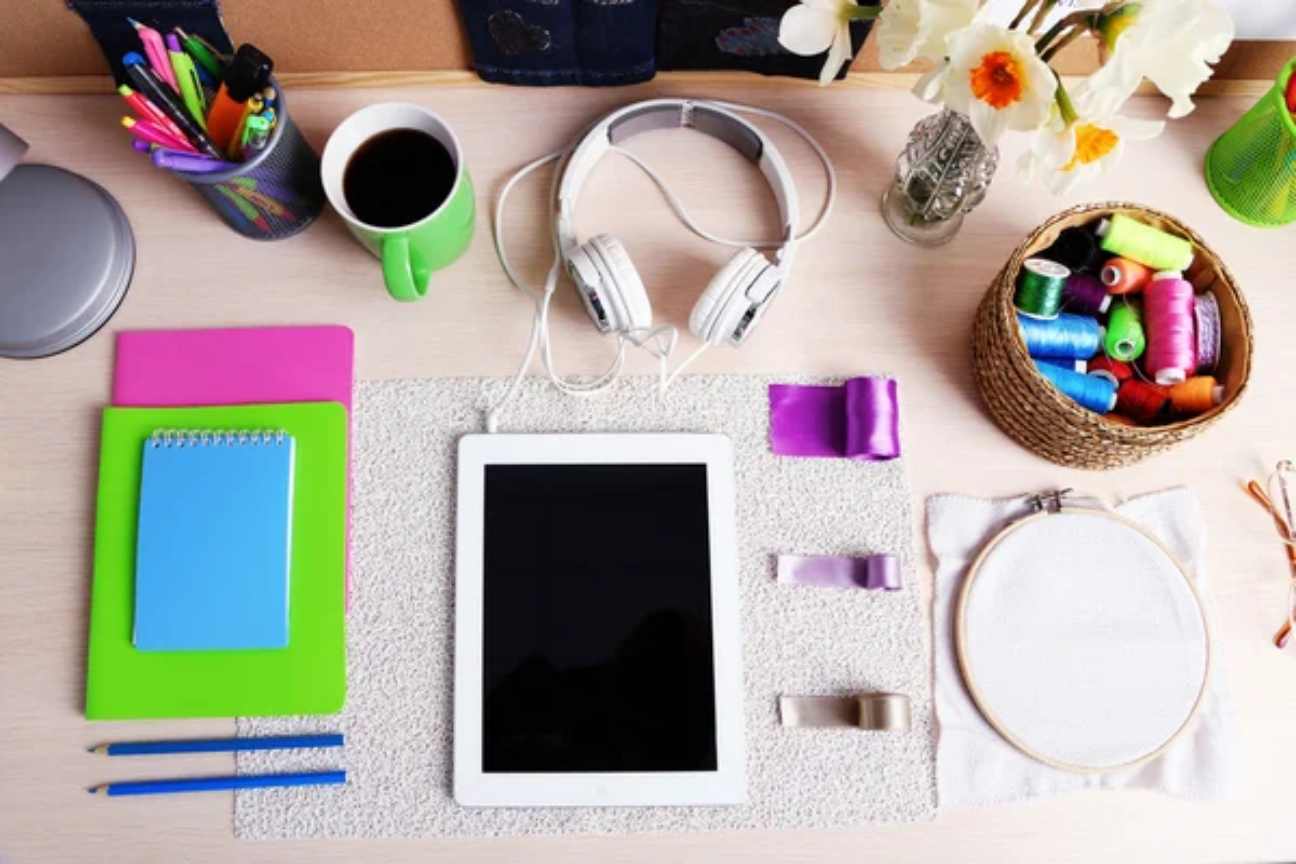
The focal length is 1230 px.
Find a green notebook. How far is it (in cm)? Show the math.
Position in the image: (307, 579)
Opposite edges: (189, 716), (268, 405)
Size in the image = √((268 − 189)² + (716 − 405)²) = 321 px
True size ≈ 20.7 cm
Depth = focal length × true size ÷ size in the image = 1230 × 20.7 ÷ 321 = 79.3 cm
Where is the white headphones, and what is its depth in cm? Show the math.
Position in the image: (616, 264)
Opposite edges: (487, 415), (802, 130)
Size in the image = √((802 − 487)² + (415 − 130)²) = 425 px
True size ≈ 27.8 cm
Depth = focal length × true size ÷ size in the image = 1230 × 27.8 ÷ 425 = 80.5 cm
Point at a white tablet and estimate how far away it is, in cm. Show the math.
Position in the image: (597, 621)
Opposite edges: (592, 435), (601, 802)
Size in the image = √((601 − 592)² + (802 − 435)²) = 367 px
True size ≈ 23.8 cm
Depth = focal length × true size ÷ size in the image = 1230 × 23.8 ÷ 367 = 79.8 cm
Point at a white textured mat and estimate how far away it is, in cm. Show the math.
Position in the image: (772, 623)
Opposite edges: (240, 720), (921, 616)
Size in the image = √((921 − 240)² + (720 − 616)²) = 689 px
True size ≈ 45.4 cm
Depth = focal length × true size ÷ size in the image = 1230 × 45.4 ÷ 689 = 81.0 cm
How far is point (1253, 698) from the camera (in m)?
0.811
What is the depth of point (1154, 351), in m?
0.809
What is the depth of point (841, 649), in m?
0.810
